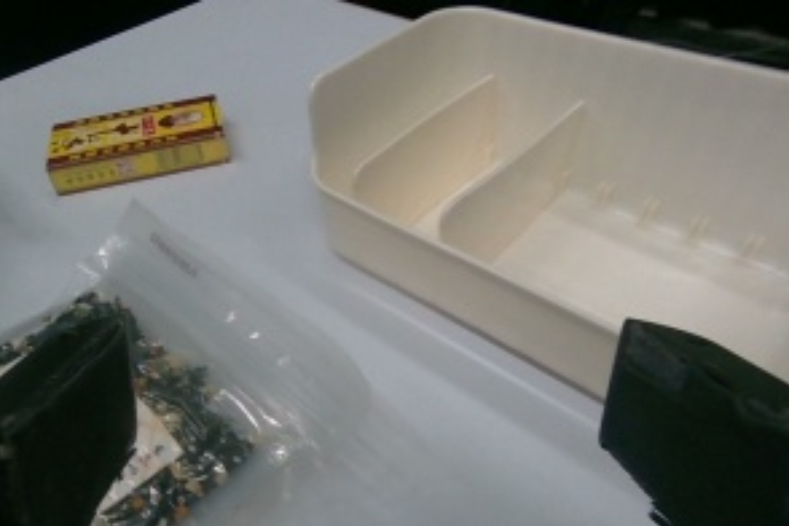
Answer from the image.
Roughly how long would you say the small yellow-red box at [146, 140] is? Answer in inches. 4.7 inches
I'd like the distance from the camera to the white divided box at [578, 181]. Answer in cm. 33.1 centimetres
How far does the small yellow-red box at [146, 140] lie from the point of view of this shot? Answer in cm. 39.3 centimetres
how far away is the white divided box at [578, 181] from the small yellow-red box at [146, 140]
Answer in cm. 27.3 centimetres
